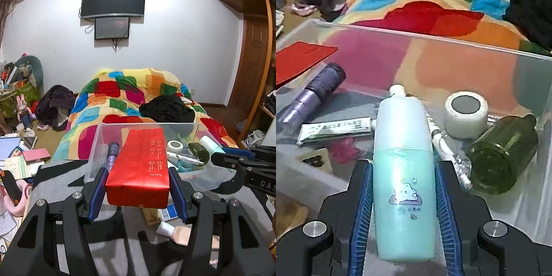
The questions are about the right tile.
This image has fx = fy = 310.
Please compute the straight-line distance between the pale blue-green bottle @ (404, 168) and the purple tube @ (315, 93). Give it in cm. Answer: Roughly 20.9 centimetres
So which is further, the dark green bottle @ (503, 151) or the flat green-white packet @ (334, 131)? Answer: The flat green-white packet
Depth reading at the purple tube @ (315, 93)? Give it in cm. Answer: Roughly 30.0 centimetres
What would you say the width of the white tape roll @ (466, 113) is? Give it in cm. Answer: Roughly 3.6 centimetres
